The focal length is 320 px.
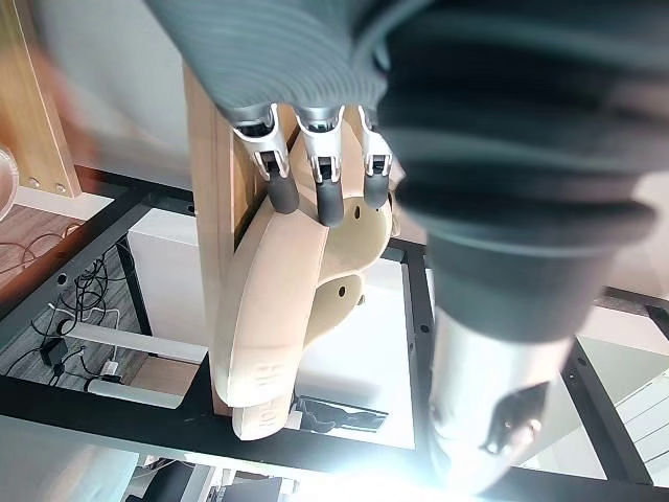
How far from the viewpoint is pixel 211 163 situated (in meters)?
0.107

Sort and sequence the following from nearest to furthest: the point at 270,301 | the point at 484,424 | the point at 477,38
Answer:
the point at 477,38 < the point at 484,424 < the point at 270,301

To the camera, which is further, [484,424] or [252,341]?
[252,341]

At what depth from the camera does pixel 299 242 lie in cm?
12.2

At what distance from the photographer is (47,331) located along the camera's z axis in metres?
0.938

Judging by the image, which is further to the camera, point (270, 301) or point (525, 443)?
point (270, 301)

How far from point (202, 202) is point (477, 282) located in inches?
3.84

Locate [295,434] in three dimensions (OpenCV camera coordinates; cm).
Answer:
(-3.2, 10.8, 19.4)

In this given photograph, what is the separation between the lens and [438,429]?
0.102 meters

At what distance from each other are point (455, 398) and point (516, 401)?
0.050 ft

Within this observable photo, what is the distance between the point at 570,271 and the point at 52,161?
491mm

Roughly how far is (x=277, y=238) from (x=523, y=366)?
0.281 ft

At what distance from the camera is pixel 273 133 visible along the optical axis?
0.293ft

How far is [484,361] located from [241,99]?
0.083m

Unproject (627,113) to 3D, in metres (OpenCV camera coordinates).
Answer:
(0.043, -0.022, 0.048)

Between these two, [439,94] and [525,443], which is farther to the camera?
[525,443]

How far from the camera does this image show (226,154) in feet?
0.340

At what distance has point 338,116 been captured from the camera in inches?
3.32

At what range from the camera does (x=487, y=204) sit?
0.189ft

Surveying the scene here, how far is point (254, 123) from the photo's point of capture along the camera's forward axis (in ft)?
0.274

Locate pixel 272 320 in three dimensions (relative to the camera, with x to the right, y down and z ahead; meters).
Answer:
(-0.029, 0.024, 0.123)

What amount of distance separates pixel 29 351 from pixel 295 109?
4.156ft

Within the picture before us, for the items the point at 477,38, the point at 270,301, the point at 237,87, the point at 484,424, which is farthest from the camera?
the point at 270,301
